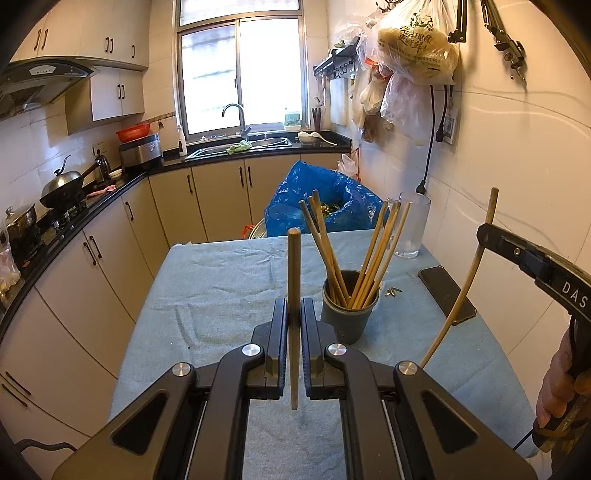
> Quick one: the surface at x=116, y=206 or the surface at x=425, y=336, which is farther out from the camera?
The surface at x=116, y=206
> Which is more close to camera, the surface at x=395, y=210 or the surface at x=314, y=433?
The surface at x=314, y=433
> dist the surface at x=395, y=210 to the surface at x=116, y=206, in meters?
1.362 m
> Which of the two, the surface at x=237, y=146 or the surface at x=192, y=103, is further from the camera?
The surface at x=192, y=103
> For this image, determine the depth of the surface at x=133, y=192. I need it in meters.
1.173 m
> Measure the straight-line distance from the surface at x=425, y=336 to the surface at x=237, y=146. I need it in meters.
1.482 m
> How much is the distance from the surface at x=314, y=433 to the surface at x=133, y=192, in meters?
1.544 m
